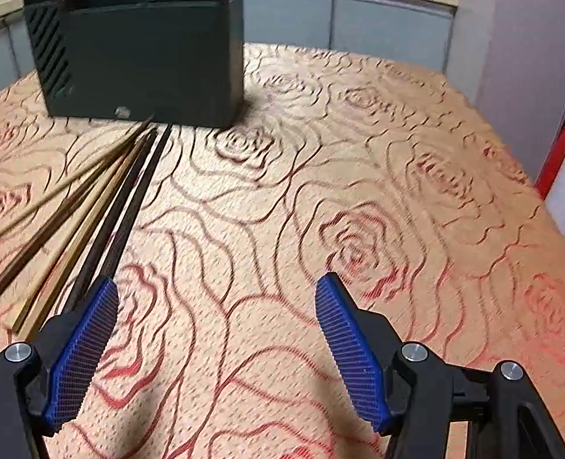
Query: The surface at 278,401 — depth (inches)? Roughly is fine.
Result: Approximately 6 inches.
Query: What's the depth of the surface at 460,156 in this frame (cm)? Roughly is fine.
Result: Approximately 31 centimetres.
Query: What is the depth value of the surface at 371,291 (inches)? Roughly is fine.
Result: Approximately 8 inches.
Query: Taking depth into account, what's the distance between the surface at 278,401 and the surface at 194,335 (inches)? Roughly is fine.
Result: Approximately 2 inches.
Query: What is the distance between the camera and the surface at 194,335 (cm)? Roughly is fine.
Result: Approximately 16 centimetres.
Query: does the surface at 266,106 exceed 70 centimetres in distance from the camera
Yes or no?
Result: No.
